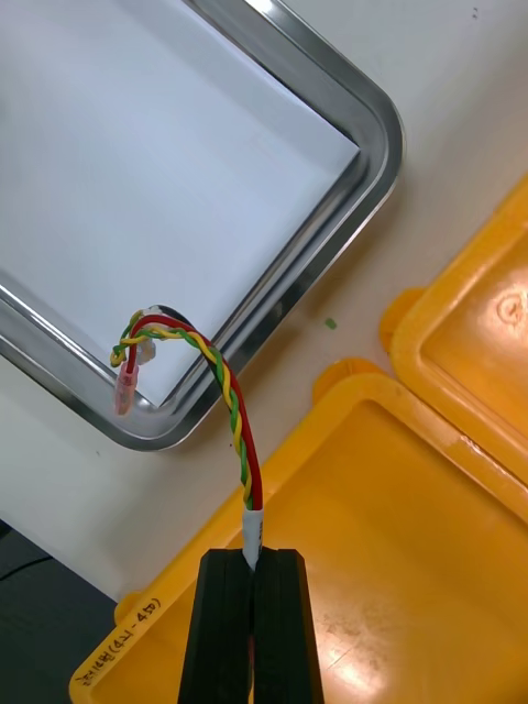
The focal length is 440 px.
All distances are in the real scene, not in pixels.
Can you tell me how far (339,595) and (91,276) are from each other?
0.295 metres

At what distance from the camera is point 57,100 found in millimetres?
265

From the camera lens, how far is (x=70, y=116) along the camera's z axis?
0.266 meters

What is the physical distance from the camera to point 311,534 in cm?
31.9

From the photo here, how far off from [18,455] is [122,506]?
0.088 m

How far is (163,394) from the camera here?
0.302m

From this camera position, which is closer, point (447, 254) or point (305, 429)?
point (305, 429)

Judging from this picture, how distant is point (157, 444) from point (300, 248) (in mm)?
154

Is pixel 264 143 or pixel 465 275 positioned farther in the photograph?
pixel 264 143

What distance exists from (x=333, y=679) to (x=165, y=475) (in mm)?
217

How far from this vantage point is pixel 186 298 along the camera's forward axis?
0.939 feet

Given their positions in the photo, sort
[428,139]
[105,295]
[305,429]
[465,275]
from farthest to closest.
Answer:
1. [105,295]
2. [428,139]
3. [305,429]
4. [465,275]

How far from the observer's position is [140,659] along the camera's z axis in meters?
0.333

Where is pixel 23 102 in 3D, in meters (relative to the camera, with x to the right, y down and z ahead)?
(-0.143, -0.155, 0.266)

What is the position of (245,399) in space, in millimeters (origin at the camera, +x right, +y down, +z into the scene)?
(-6, 33, 302)

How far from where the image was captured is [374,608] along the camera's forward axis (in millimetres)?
329

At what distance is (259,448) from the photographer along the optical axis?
0.310 meters

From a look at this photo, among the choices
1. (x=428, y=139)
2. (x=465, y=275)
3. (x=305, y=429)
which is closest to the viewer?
(x=465, y=275)

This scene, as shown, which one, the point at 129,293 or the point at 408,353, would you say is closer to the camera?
the point at 408,353

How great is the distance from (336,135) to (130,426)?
0.725ft

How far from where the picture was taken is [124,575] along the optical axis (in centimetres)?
34.6

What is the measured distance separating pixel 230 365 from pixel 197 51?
18.7cm

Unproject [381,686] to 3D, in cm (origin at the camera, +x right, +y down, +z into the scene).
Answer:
(10.1, 26.9, 34.4)
